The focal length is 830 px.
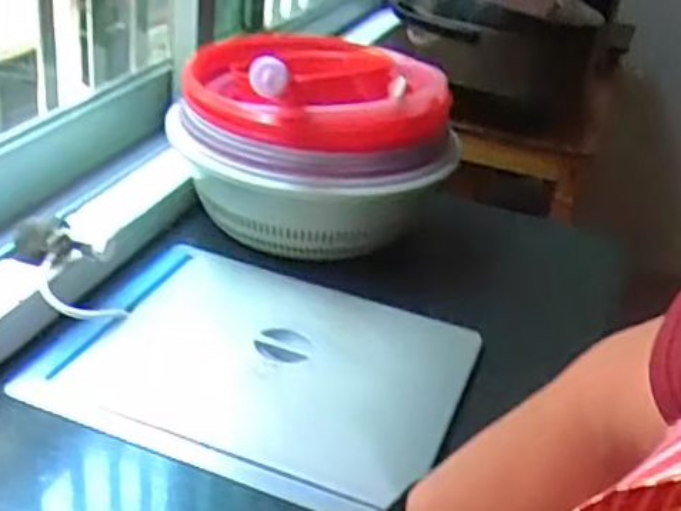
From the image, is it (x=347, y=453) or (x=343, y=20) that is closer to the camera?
(x=347, y=453)

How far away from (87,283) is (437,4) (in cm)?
90.8

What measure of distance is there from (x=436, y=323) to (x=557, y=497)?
1.379ft

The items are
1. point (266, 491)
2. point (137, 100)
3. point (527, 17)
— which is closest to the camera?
point (266, 491)

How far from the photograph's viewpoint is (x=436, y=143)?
2.803 feet

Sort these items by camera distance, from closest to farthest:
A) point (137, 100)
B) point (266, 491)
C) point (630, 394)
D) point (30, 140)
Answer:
point (630, 394) < point (266, 491) < point (30, 140) < point (137, 100)

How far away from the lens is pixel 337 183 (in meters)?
0.801

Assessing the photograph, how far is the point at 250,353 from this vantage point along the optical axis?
2.338 ft

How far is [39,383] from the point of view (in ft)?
2.224

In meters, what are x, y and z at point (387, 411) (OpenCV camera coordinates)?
(0.039, 0.129, 0.683)

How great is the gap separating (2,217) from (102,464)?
0.334 m

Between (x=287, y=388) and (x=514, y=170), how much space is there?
3.344 feet

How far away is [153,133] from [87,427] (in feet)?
1.644

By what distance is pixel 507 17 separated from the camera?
1.424 metres

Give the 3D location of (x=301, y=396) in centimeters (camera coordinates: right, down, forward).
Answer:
(-3.2, 11.5, 67.9)

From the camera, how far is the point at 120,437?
643mm

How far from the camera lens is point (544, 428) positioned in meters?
0.407

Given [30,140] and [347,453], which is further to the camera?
[30,140]

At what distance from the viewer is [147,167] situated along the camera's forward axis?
0.968 m

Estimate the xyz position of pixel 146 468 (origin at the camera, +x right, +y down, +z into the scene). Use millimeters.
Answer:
(-146, 160, 621)

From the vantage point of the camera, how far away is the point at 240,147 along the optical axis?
32.14 inches

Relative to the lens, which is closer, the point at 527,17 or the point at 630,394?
the point at 630,394

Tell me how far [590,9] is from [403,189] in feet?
2.966
